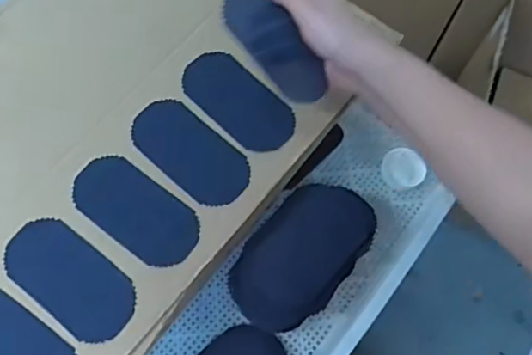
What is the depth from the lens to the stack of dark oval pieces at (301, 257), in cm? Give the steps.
Edges: (350, 189), (250, 323)
Actual span across the view ≈ 17.3 cm
Span in pixels = sqrt((350 - 250)^2 + (323 - 189)^2) = 167 px
Focal length ≈ 550 px
Distance from the camera = focal length * actual span / span in pixels = 550 * 17.3 / 167 = 57.0 cm
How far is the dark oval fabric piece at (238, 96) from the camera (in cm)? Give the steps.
Edges: (193, 61), (284, 143)
Actual span across the view ≈ 12.6 cm
Span in pixels = sqrt((284 - 193)^2 + (143 - 61)^2) = 122 px
Distance from the camera = focal length * actual span / span in pixels = 550 * 12.6 / 122 = 56.8 cm
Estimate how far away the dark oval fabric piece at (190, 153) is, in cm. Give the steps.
Edges: (141, 111), (239, 194)
Actual span across the view ≈ 12.8 cm
Span in pixels = sqrt((239 - 141)^2 + (194 - 111)^2) = 128 px
Distance from the camera = focal length * actual span / span in pixels = 550 * 12.8 / 128 = 55.0 cm
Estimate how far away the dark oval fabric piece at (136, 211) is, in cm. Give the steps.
Edges: (81, 170), (189, 253)
Actual span across the view ≈ 12.9 cm
Span in pixels = sqrt((189 - 81)^2 + (253 - 170)^2) = 136 px
Distance from the camera = focal length * actual span / span in pixels = 550 * 12.9 / 136 = 52.2 cm
